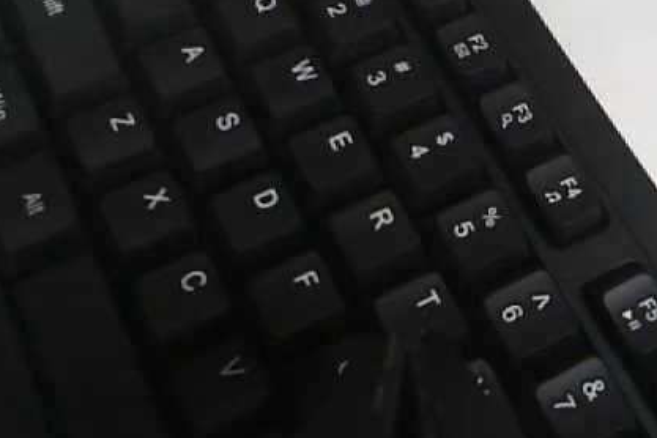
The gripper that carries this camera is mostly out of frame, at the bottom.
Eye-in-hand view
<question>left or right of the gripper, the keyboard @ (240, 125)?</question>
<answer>Left</answer>
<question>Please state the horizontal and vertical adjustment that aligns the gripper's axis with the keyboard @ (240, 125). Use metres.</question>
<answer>Left 0.033 meters and up 0.035 meters</answer>
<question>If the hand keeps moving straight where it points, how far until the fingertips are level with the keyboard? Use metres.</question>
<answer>0.055 meters</answer>
